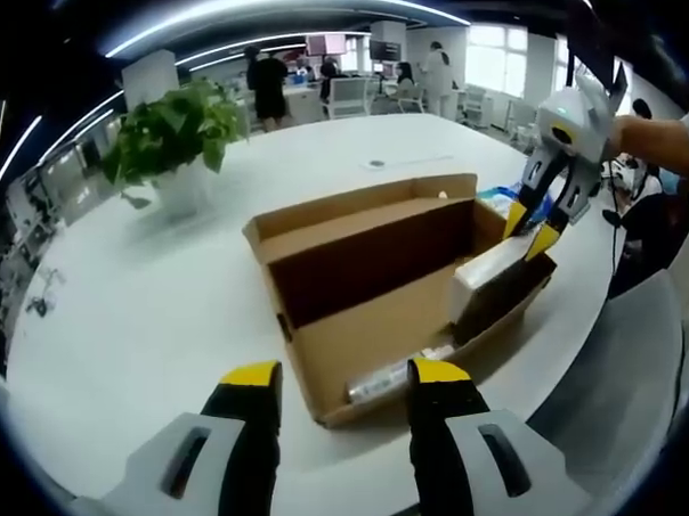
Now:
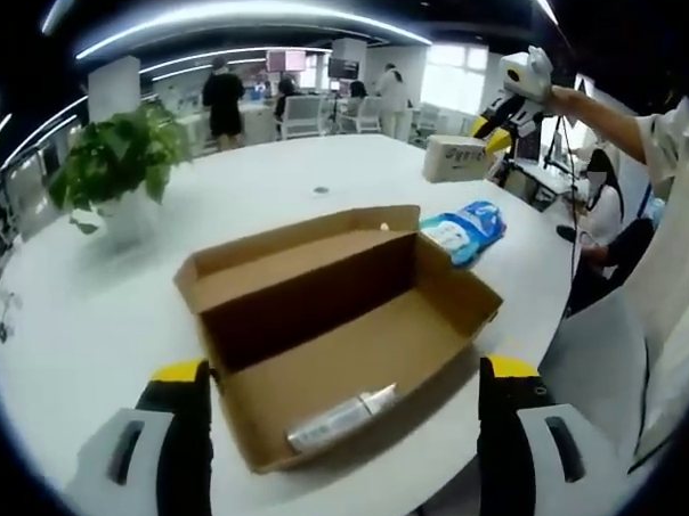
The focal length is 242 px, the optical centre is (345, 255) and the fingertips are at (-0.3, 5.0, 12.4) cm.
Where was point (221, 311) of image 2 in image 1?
[290, 262]
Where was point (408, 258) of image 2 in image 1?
[467, 223]
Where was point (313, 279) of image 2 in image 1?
[379, 235]
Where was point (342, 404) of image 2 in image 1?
[406, 358]
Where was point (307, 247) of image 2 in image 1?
[368, 212]
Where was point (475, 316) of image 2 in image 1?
[529, 280]
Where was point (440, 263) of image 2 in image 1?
[497, 229]
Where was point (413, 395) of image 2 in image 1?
[472, 354]
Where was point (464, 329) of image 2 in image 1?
[519, 294]
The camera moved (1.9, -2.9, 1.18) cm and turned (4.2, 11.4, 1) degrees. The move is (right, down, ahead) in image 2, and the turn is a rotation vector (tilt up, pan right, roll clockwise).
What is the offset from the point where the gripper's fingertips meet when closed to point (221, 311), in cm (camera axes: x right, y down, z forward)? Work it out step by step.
Match in image 1: (290, 262)
Lens distortion: too large to triangulate
Depth by eye ≈ 20.7 cm
Right of the camera ≈ -11.9 cm
Down from the camera ≈ 5.4 cm
From the fingertips = (right, down, depth) − fingertips = (-11.9, 5.4, 20.7) − (-0.3, 5.0, 12.4) = (-11.6, 0.4, 8.3) cm
If I closed now, would that point be between the fingertips? no
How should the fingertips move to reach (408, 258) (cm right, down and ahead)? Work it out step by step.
Match in image 1: (467, 223)
Lens distortion: too large to triangulate
Depth by eye ≈ 33.5 cm
Right of the camera ≈ 9.0 cm
Down from the camera ≈ 0.3 cm
From the fingertips = (right, down, depth) − fingertips = (9.0, 0.3, 33.5) − (-0.3, 5.0, 12.4) = (9.3, -4.7, 21.1) cm
If I closed now, would that point be between the fingertips? no
